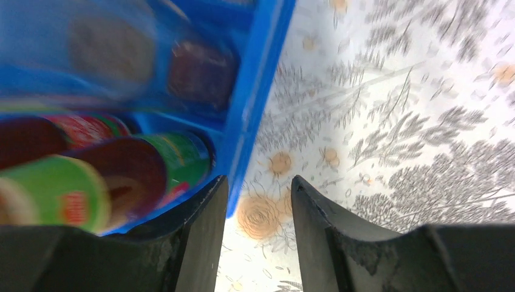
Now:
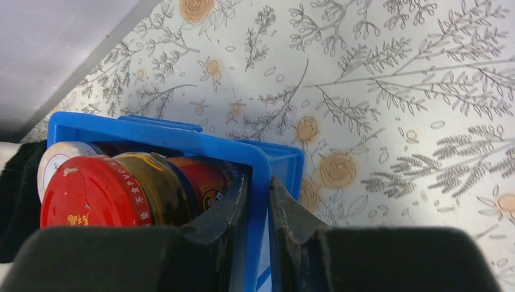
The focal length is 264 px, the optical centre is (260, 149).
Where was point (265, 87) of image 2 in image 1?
out of view
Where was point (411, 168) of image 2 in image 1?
out of view
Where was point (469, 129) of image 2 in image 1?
out of view
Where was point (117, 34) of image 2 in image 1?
out of view
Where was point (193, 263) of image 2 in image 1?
on the gripper
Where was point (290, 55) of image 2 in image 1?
out of view
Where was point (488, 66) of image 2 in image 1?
out of view
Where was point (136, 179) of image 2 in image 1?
moved
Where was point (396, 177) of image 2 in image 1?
out of view
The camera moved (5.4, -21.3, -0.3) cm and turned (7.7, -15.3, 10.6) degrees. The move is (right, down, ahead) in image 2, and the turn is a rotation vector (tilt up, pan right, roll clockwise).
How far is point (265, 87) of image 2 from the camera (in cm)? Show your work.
In image 1: out of view, so can't triangulate
Estimated depth ≈ 22.2 cm
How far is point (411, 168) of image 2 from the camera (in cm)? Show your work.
In image 1: out of view, so can't triangulate
Estimated depth ≈ 17.9 cm
